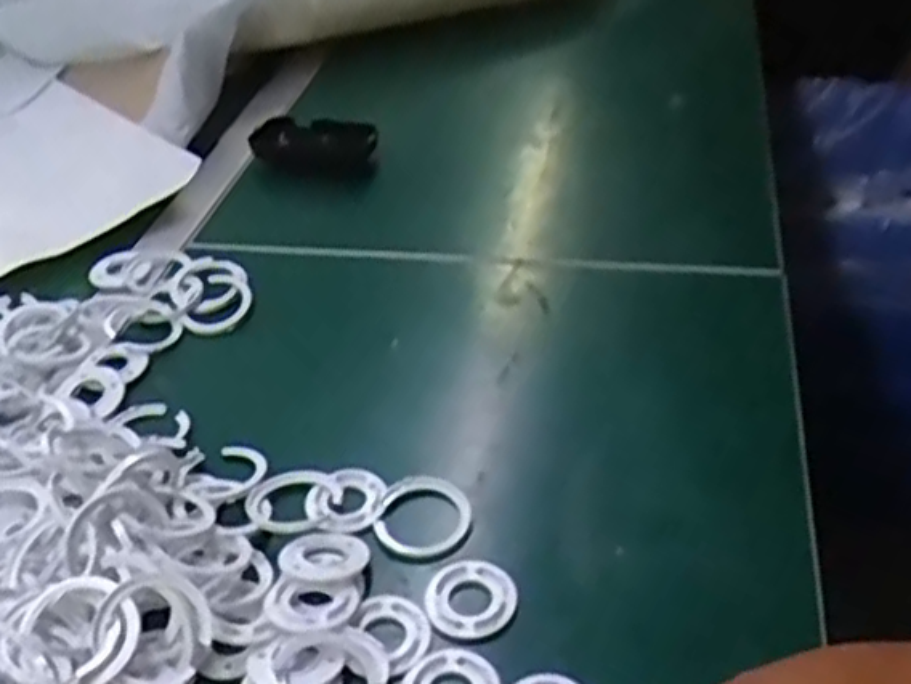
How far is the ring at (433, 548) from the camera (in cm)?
51.3
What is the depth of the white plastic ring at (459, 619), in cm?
47.4
